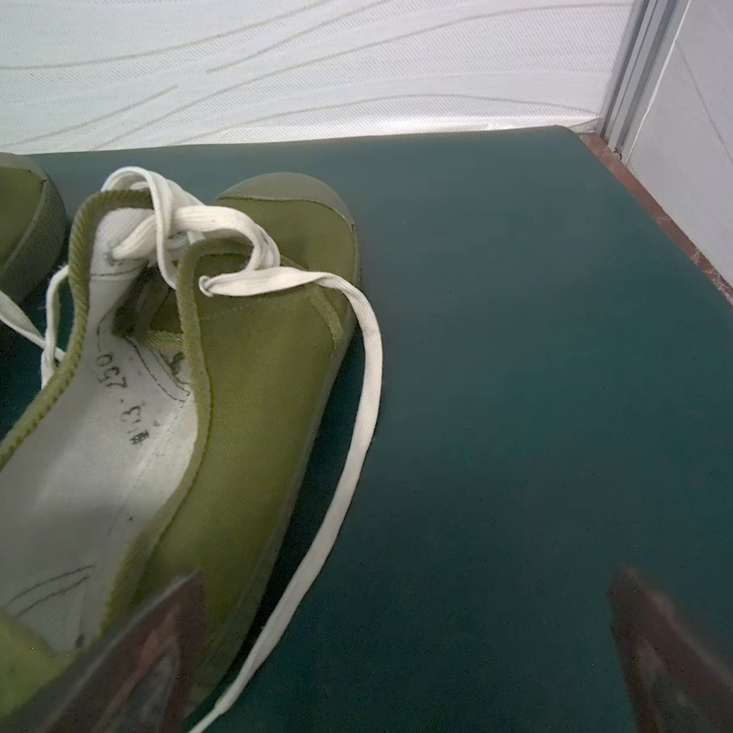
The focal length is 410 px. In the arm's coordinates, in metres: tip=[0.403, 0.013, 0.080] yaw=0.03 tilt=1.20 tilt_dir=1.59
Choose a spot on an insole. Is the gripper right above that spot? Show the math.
Insole: at (90, 438)
Where the gripper would land: (393, 657)
Offset right in the image ~ -0.113 m
Offset up in the image ~ 0.055 m
Image right, in the arm's axes = (cos(yaw), sin(yaw)) = (cos(0.03), sin(0.03)) = (1.000, 0.030)
Image up, in the arm's axes = (-sin(yaw), cos(yaw)) = (-0.030, 1.000)
Move = offset right * image right + offset up * image up = -0.113 * (1.000, 0.030) + 0.055 * (-0.030, 1.000) = (-0.115, 0.052) m
New position = tip + move = (0.403, 0.013) + (-0.115, 0.052) = (0.288, 0.065) m
Distance to move = sqrt((-0.115)**2 + 0.052**2) = 0.126 m
Lined up (within 0.02 m)? 0.126 >= 0.02, so no
